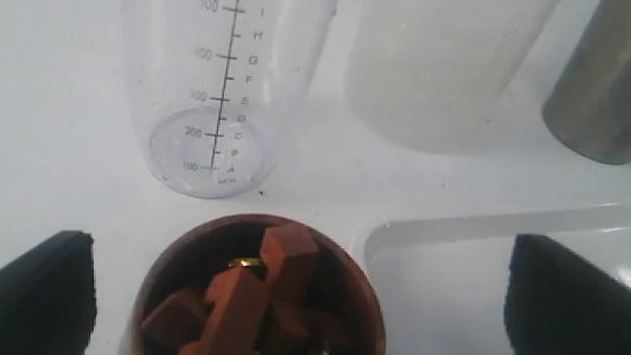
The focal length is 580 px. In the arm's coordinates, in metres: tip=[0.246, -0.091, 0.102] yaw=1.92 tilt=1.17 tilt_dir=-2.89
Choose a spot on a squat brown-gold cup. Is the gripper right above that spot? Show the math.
Squat brown-gold cup: pixel (259, 323)
Spot straight below the gripper: (263, 345)
Error right in the picture ≈ -0.001 m
Error up in the picture ≈ 0.005 m
Picture right, in the arm's axes = (cos(yaw), sin(yaw)) = (cos(1.92), sin(1.92)) = (-0.342, 0.940)
Picture up, in the arm's axes = (-sin(yaw), cos(yaw)) = (-0.940, -0.342)
Move = error right × picture right + error up × picture up = -0.001 × (-0.342, 0.940) + 0.005 × (-0.940, -0.342) = (-0.004, -0.003) m
New position = tip + move = (0.246, -0.091) + (-0.004, -0.003) = (0.242, -0.094) m
Length of the move = √((-0.004)² + (-0.003)²) = 0.005 m
Lined up (within 0.02 m)? 0.005 < 0.02, so yes
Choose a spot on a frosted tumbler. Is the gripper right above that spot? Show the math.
Frosted tumbler: pixel (470, 7)
Spot straight below the gripper: (263, 345)
Error right in the picture ≈ 0.090 m
Error up in the picture ≈ 0.161 m
Picture right, in the arm's axes = (cos(yaw), sin(yaw)) = (cos(1.92), sin(1.92)) = (-0.342, 0.940)
Picture up, in the arm's axes = (-sin(yaw), cos(yaw)) = (-0.940, -0.342)
Move = error right × picture right + error up × picture up = 0.090 × (-0.342, 0.940) + 0.161 × (-0.940, -0.342) = (-0.182, 0.030) m
New position = tip + move = (0.246, -0.091) + (-0.182, 0.030) = (0.064, -0.061) m
Length of the move = √((-0.182)² + 0.030²) = 0.184 m
Lined up (within 0.02 m)? 0.184 ≥ 0.02, so no
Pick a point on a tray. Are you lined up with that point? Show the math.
Tray: pixel (447, 323)
Spot straight below the gripper: (263, 345)
Error right in the picture ≈ 0.093 m
Error up in the picture ≈ 0.051 m
Picture right, in the arm's axes = (cos(yaw), sin(yaw)) = (cos(1.92), sin(1.92)) = (-0.342, 0.940)
Picture up, in the arm's axes = (-sin(yaw), cos(yaw)) = (-0.940, -0.342)
Move = error right × picture right + error up × picture up = 0.093 × (-0.342, 0.940) + 0.051 × (-0.940, -0.342) = (-0.080, 0.070) m
New position = tip + move = (0.246, -0.091) + (-0.080, 0.070) = (0.166, -0.021) m
Length of the move = √((-0.080)² + 0.070²) = 0.106 m
Lined up (within 0.02 m)? 0.106 ≥ 0.02, so no
